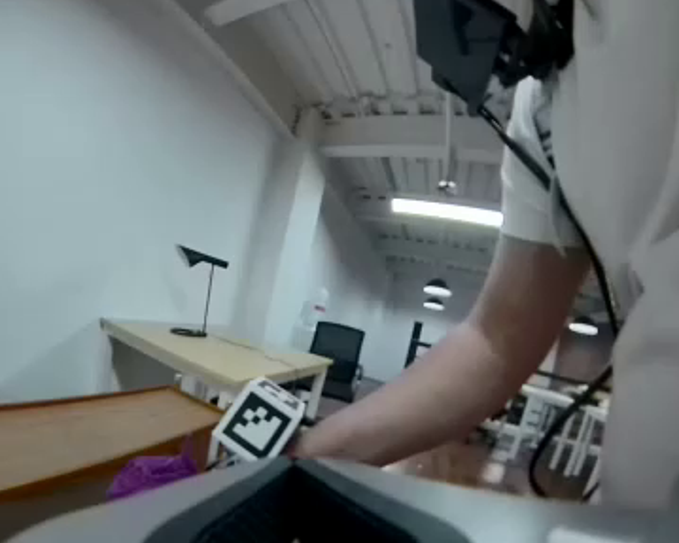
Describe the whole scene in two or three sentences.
This is an indoor room with white walls, a beamed ceiling and hanging lights. A person in a white top reaches in from the right, with a black cable hanging beside them and a patterned marker near their hand. On the left are a light wooden desk with a black lamp, an orange-brown wooden surface and something purple, with a black chair further back.

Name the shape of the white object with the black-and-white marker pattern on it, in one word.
Cube

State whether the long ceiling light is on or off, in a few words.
It is on

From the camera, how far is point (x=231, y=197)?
The camera's distance to point (x=231, y=197) comes out to 1.94 meters.

